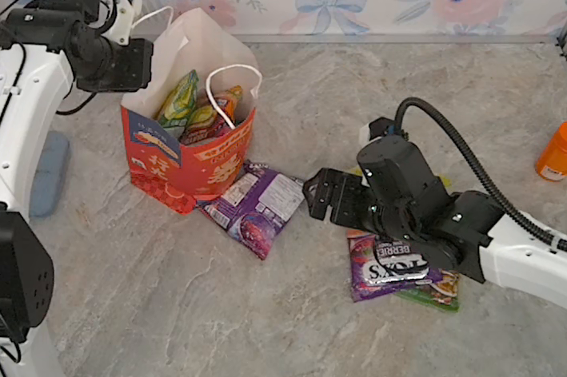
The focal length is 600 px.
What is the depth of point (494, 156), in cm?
105.6
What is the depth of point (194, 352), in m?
0.843
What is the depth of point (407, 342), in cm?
85.4
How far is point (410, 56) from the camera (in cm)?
121.4
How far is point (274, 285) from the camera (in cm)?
90.5
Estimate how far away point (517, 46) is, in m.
1.227
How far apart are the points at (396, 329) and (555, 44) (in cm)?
73.3
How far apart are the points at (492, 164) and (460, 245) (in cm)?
50.2
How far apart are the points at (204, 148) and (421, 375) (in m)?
0.435
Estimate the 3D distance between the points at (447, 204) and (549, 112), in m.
0.591
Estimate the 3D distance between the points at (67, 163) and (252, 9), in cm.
47.4
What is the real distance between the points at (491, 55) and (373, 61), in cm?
24.1
